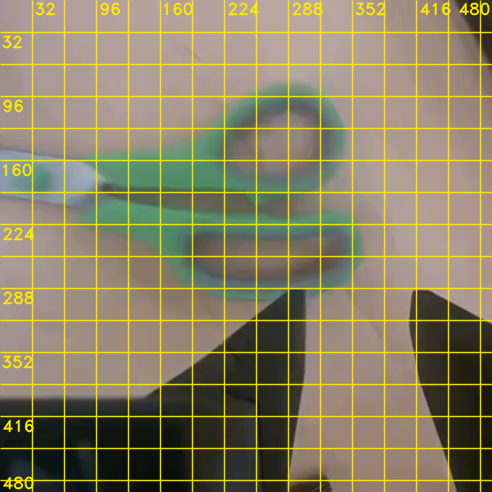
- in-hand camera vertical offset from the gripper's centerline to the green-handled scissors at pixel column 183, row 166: Up 2.6 cm.
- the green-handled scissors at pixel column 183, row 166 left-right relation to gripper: Left.
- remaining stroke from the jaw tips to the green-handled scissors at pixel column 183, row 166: 6.2 cm.
